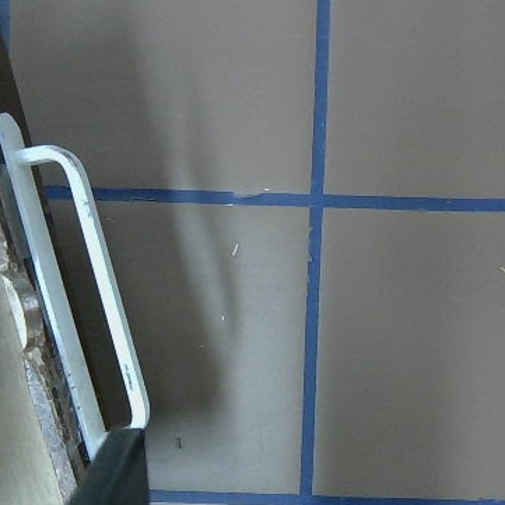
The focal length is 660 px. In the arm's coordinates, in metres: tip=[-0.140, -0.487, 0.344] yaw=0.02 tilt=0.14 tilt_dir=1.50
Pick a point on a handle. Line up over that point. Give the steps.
Handle: pixel (21, 157)
Where the gripper would land: (315, 305)
Gap right in the image ≈ -0.154 m
Gap up in the image ≈ 0.095 m
Image right, in the arm's axes = (cos(yaw), sin(yaw)) = (cos(0.02), sin(0.02)) = (1.000, 0.020)
Image up, in the arm's axes = (-sin(yaw), cos(yaw)) = (-0.020, 1.000)
Move = gap right · image right + gap up · image up = -0.154 · (1.000, 0.020) + 0.095 · (-0.020, 1.000) = (-0.156, 0.092) m
New position = tip + move = (-0.140, -0.487) + (-0.156, 0.092) = (-0.296, -0.395) m
Distance to move = √((-0.156)² + 0.092²) = 0.181 m
Lined up before the move (within 0.02 m)? 0.181 ≥ 0.02, so no
